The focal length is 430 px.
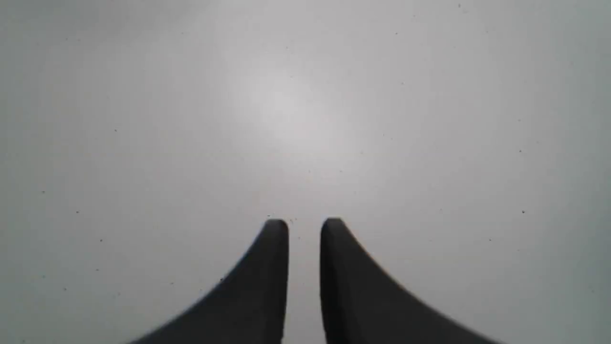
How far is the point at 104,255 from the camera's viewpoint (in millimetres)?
264

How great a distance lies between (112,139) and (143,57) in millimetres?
58

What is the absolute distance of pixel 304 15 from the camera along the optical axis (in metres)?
0.308

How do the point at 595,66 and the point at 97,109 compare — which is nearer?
the point at 97,109

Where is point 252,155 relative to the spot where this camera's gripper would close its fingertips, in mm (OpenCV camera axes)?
(-34, -23, 164)

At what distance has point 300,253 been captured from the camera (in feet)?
0.911

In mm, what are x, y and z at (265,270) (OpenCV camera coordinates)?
(-7, 25, 87)

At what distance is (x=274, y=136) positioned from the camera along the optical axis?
28.9 cm

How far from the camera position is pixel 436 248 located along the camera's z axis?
0.947 ft

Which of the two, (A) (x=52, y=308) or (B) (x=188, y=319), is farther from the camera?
(A) (x=52, y=308)

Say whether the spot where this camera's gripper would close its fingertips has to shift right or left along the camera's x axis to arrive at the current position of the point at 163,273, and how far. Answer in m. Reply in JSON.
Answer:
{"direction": "left", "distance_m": 0.086}

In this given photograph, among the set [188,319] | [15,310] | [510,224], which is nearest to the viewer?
[188,319]

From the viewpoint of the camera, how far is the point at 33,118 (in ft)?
0.896

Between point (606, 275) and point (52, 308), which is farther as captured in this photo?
point (606, 275)

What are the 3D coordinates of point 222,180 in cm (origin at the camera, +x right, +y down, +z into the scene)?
(-5.1, 2.2, 28.0)

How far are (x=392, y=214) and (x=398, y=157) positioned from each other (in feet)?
0.128

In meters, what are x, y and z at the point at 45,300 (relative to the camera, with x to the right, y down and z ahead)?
(-0.151, 0.091, 0.256)

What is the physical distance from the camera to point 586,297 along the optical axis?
0.968 ft

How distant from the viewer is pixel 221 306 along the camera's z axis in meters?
0.073

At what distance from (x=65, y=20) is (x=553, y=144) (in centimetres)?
34.8

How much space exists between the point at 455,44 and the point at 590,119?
0.377 feet

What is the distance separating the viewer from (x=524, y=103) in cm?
31.5

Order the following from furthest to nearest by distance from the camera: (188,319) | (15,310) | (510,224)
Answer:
(510,224) → (15,310) → (188,319)

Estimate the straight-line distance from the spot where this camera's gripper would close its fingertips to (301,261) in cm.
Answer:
16.2

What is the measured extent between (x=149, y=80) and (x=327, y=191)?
0.139 m

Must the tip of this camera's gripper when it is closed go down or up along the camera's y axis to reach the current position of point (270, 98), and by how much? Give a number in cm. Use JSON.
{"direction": "up", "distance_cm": 6.3}

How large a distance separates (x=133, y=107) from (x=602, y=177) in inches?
13.06
